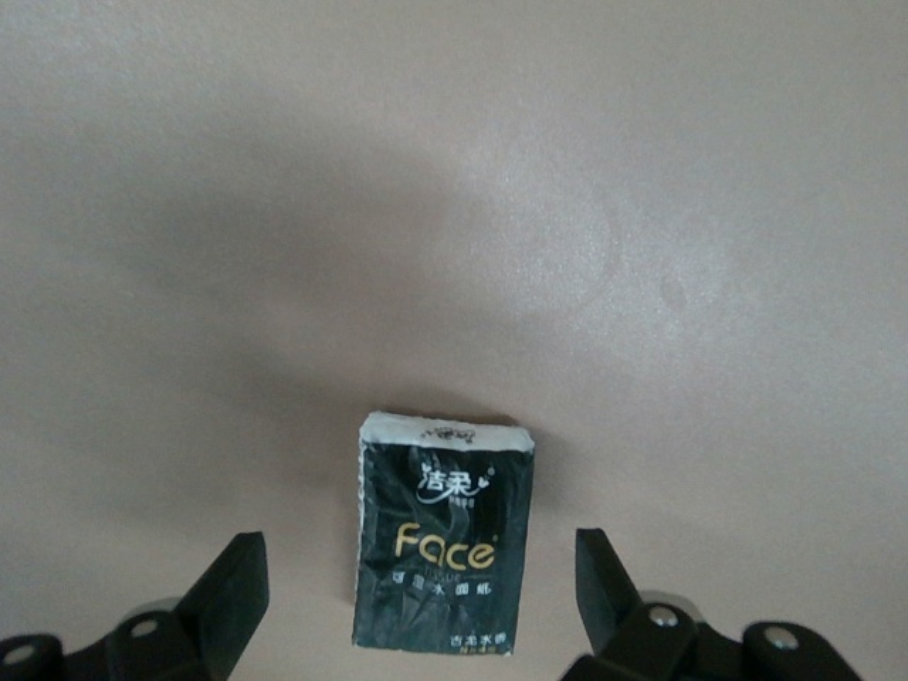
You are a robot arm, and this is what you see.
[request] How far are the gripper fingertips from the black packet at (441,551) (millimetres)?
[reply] Right now, the black packet at (441,551) is 8 mm from the gripper tips.
